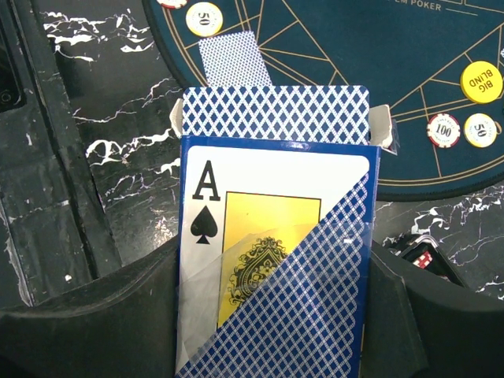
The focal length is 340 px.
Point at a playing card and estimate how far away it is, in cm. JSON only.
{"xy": [278, 113], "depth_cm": 11.3}
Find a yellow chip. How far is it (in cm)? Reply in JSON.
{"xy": [482, 83], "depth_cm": 39.8}
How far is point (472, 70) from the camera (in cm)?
39.8
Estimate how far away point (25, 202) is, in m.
0.352
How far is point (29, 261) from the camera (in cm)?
34.7
